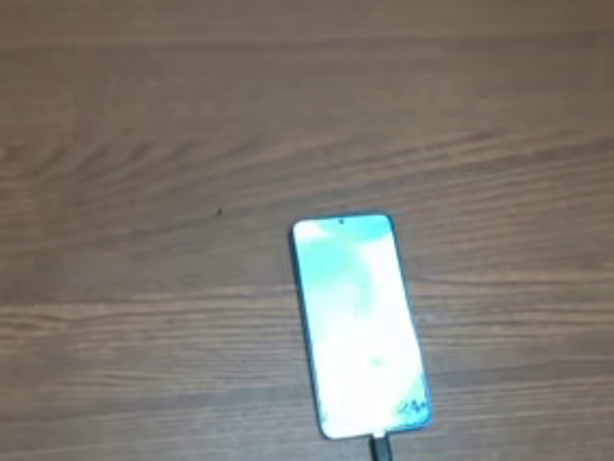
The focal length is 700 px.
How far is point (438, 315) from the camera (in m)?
0.50
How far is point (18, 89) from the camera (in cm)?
51.8
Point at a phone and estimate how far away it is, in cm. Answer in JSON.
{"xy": [356, 304], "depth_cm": 48.7}
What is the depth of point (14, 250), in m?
0.48
